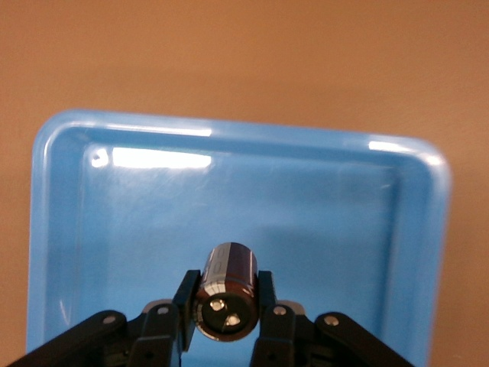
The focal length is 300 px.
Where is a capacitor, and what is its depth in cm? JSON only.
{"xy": [227, 290], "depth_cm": 12.7}
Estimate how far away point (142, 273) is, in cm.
27.1
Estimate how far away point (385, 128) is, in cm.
26.5
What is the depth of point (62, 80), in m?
0.26
